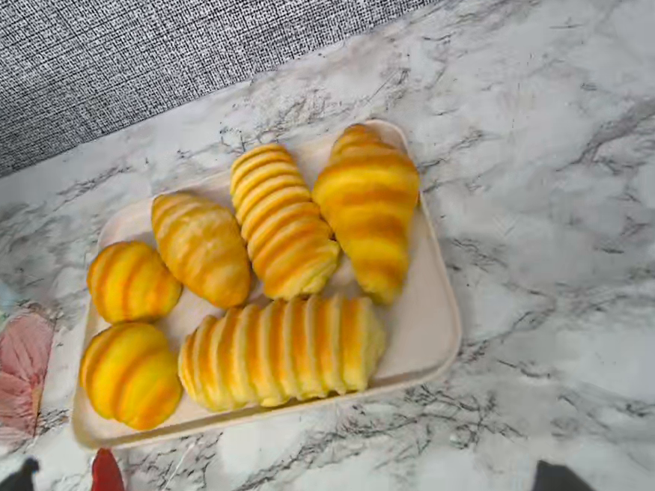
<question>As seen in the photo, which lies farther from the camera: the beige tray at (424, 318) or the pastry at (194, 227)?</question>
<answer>The pastry.</answer>
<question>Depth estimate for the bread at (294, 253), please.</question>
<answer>37.1 centimetres.</answer>
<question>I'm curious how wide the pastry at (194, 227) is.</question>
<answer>6.7 centimetres.</answer>
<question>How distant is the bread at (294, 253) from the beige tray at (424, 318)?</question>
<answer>10.1 centimetres.</answer>
